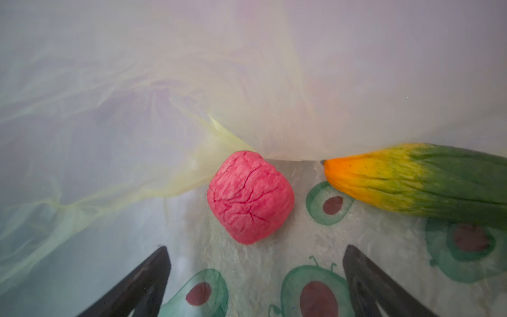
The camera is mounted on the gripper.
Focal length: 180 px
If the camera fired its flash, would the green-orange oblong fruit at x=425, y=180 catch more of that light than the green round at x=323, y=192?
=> Yes
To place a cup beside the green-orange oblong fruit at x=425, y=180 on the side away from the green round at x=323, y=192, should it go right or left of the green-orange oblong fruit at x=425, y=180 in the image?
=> Right
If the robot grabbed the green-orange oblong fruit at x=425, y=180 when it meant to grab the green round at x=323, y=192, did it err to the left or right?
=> Right
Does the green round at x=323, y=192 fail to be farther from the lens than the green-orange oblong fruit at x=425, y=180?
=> No
